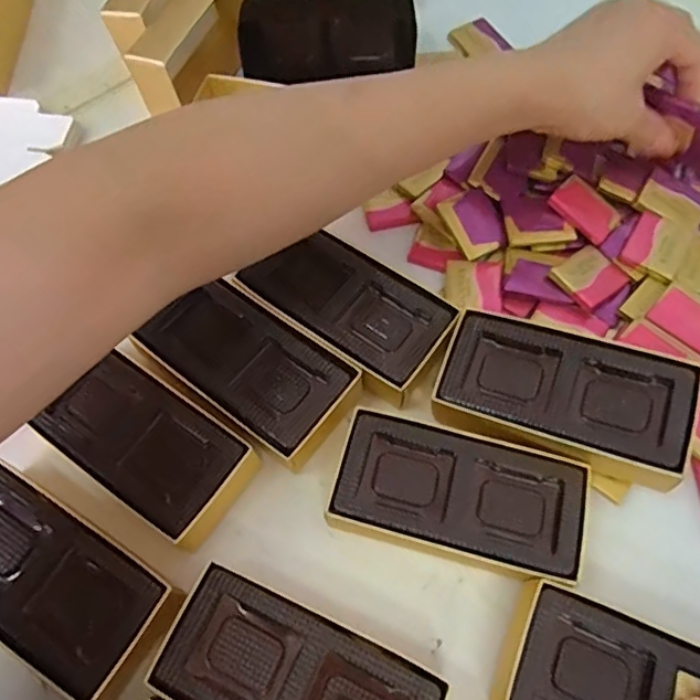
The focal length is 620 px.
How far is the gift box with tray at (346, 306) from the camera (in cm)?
33.8
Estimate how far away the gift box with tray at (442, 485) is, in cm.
29.9
